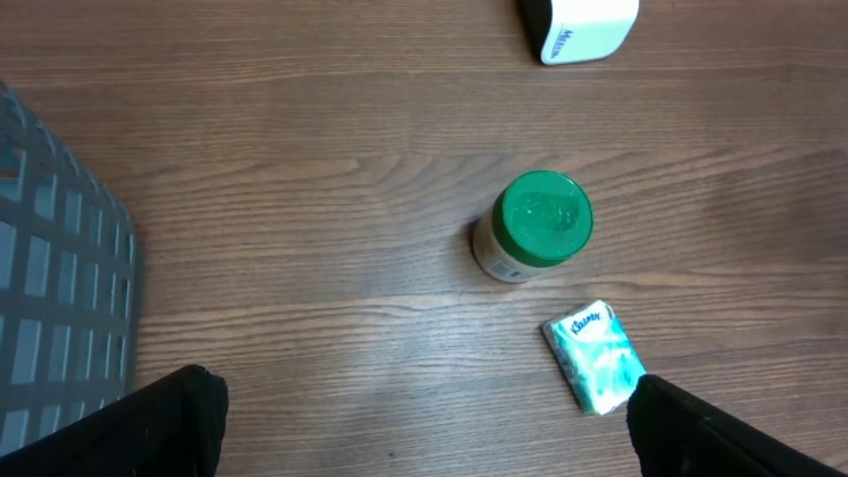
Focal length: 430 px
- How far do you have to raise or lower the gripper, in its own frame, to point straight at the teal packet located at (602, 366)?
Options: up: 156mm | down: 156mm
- down: 156mm
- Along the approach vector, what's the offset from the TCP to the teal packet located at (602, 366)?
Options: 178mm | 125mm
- 178mm
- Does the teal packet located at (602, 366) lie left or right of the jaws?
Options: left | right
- right
